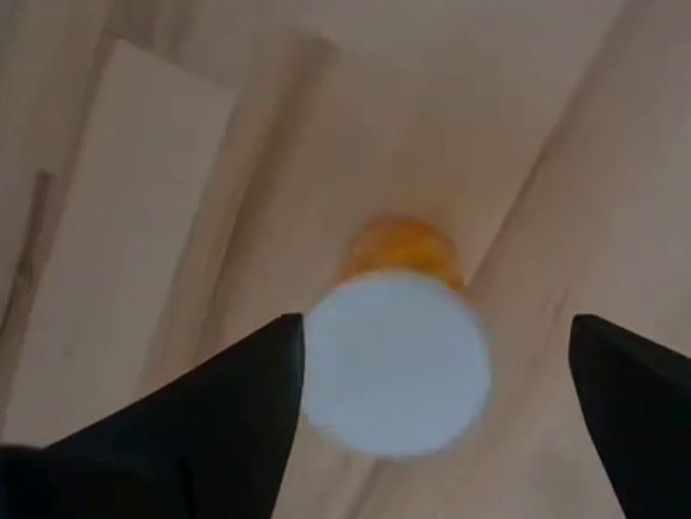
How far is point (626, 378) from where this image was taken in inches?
3.22

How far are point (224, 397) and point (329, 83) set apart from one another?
12.2 cm

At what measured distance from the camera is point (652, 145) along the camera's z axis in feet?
0.535

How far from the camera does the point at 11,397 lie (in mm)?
225

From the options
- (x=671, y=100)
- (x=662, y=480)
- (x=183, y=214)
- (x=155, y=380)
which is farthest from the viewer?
(x=155, y=380)

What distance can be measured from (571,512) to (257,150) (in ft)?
0.586

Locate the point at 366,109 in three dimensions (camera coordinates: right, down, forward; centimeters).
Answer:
(0.7, -4.6, 17.1)

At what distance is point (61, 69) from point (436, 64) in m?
0.117

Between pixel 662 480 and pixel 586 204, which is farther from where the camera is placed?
pixel 586 204

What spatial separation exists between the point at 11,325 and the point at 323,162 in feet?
0.431

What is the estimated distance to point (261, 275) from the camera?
19.4cm

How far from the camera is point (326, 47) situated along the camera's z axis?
0.167 metres

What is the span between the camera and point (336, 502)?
0.730 ft

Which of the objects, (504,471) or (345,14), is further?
(504,471)

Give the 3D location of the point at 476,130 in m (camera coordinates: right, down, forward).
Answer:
(0.041, -0.040, 0.169)

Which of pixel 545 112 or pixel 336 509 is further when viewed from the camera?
pixel 336 509

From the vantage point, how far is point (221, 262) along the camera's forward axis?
195mm

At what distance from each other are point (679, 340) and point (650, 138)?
7.1 cm

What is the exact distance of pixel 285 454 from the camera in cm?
9.5

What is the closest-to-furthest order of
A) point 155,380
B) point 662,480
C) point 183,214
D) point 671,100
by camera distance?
point 662,480, point 671,100, point 183,214, point 155,380

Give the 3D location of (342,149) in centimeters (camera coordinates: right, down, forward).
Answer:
(-0.1, -3.5, 17.7)

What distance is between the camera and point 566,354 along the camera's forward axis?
189mm

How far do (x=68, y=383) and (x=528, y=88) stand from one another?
0.195 m
